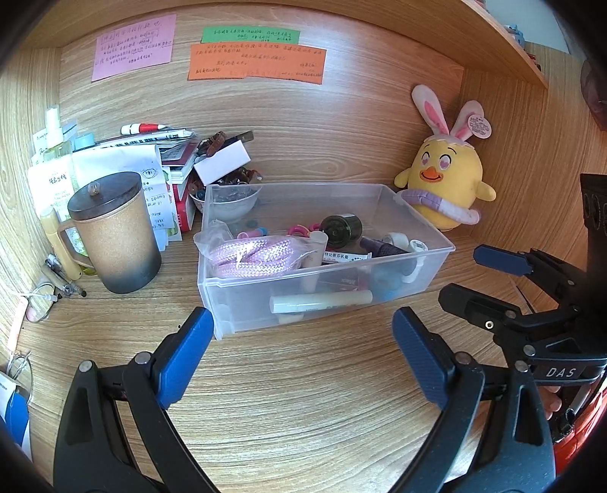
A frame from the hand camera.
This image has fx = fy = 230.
how much further back is the yellow plush chick near [448, 178] compared to the dark green bottle near [342, 228]
Answer: roughly 2.1 inches
how much further back is the small bowl near [232, 206] compared to the cream tube near [323, 302]
Answer: roughly 3.3 inches
how much further back is the point at [432, 186] compared to the point at [428, 417]
Answer: roughly 8.0 inches
how much further back is the point at [153, 80] compared to the point at [253, 325]
Answer: roughly 1.3 inches
how much further back is the point at [332, 258] compared to the lidded brown mug near [114, 231]
Answer: roughly 4.1 inches
What's the distance between the lidded brown mug near [114, 231] and the yellow plush chick near [448, 178]?
Answer: roughly 17.8 inches
distance camera the point at [140, 151]
Answer: roughly 7.1 inches
What's the camera depth reading for the point at [126, 221]?
Answer: roughly 6.7 inches
